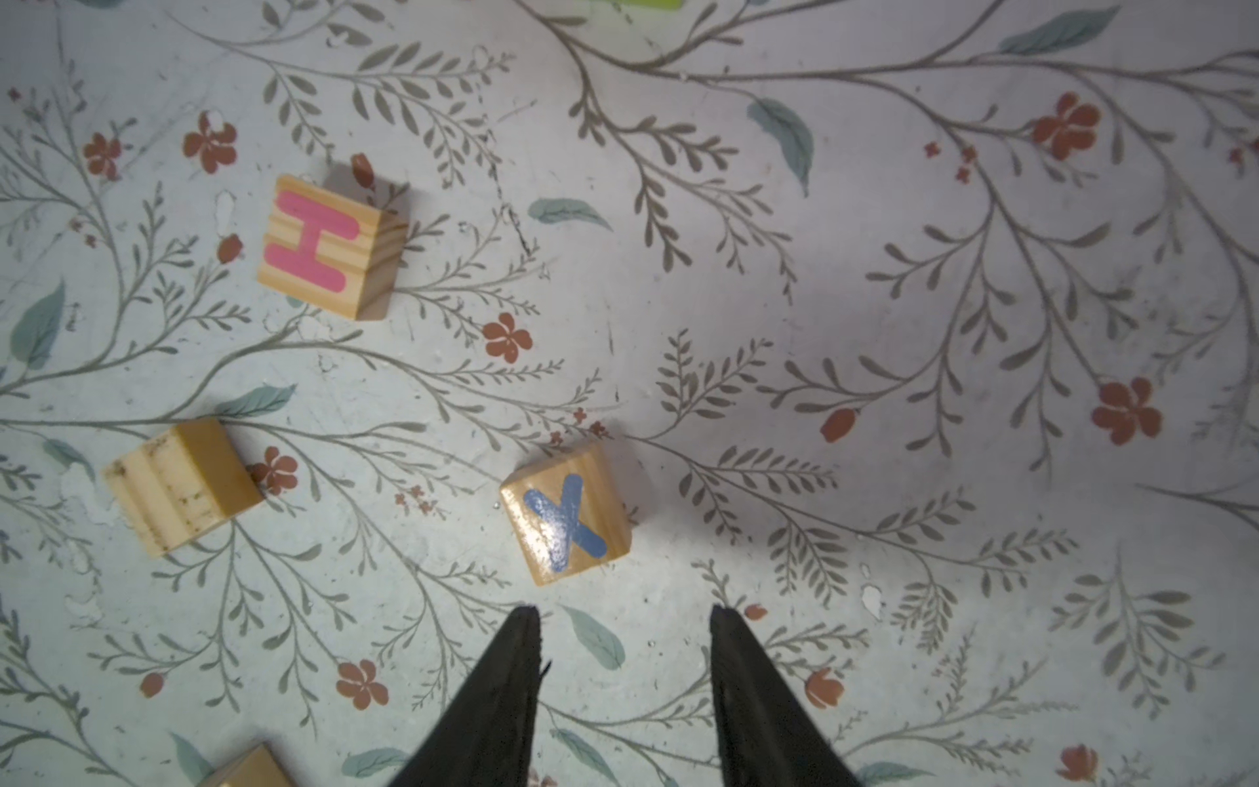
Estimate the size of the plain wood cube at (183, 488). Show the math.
True size ~ 3.0 cm
Edges: (155, 438), (207, 531)
Apparent size = sqrt((207 - 155)**2 + (531 - 438)**2) = 107 px
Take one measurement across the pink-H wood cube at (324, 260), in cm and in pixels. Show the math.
True size ~ 2.9 cm
Edges: (310, 303), (347, 198)
Apparent size = sqrt((347 - 310)**2 + (303 - 198)**2) = 111 px
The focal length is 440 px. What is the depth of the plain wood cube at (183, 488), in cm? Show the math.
Distance from the camera = focal length * true size / apparent size = 440 * 3.0 / 107 = 12.3 cm
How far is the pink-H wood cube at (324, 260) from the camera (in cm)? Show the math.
Distance from the camera = focal length * true size / apparent size = 440 * 2.9 / 111 = 11.5 cm
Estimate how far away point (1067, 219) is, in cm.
12.0
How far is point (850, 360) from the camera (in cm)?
12.8
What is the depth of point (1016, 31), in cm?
11.6
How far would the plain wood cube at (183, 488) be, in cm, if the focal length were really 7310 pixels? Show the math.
Distance from the camera = focal length * true size / apparent size = 7310 * 3.0 / 107 = 205.0 cm
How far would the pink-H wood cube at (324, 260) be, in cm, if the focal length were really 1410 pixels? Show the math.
Distance from the camera = focal length * true size / apparent size = 1410 * 2.9 / 111 = 36.8 cm
